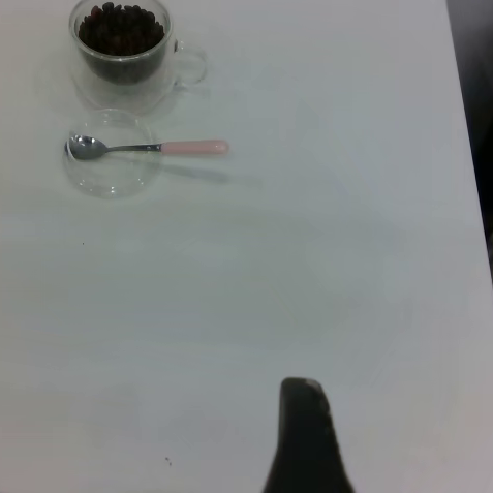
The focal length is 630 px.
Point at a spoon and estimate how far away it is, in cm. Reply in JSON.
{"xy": [84, 147], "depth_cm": 56.3}
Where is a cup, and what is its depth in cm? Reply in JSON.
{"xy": [130, 84], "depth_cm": 56.7}
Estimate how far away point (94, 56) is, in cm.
52.9
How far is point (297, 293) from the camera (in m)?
0.508
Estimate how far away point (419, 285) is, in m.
0.516
